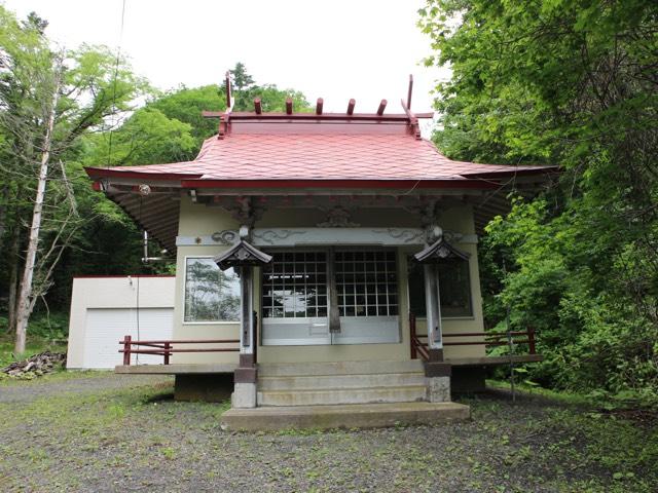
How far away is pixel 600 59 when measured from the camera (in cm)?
464

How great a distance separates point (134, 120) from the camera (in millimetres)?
19703

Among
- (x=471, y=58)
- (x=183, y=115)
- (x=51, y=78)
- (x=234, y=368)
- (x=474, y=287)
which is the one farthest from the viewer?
(x=183, y=115)

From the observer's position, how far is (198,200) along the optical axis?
7.16m

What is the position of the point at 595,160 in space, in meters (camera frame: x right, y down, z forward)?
(3.01, -0.97, 5.38)

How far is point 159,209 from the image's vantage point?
29.0 feet

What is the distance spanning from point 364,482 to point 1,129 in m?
18.5

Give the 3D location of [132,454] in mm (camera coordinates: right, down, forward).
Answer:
(-2012, 2127, 4875)

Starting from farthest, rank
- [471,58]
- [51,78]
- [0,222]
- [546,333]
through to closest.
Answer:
[0,222] > [51,78] > [546,333] > [471,58]

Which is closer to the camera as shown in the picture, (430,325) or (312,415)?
(312,415)

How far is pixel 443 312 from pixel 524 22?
496 cm

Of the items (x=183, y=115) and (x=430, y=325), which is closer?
(x=430, y=325)

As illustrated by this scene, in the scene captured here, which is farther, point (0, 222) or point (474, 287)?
point (0, 222)

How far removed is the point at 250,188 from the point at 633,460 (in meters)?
5.41

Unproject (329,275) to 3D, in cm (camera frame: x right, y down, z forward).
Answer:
(1, 50, 812)

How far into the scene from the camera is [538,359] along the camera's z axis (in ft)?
25.5

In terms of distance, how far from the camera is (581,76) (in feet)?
15.1

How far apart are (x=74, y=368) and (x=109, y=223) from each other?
1092 cm

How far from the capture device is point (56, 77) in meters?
17.3

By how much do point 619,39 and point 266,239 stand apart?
4.87 m

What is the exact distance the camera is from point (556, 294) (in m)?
11.1

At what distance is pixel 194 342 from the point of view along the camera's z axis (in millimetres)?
7555

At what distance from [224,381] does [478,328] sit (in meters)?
4.42
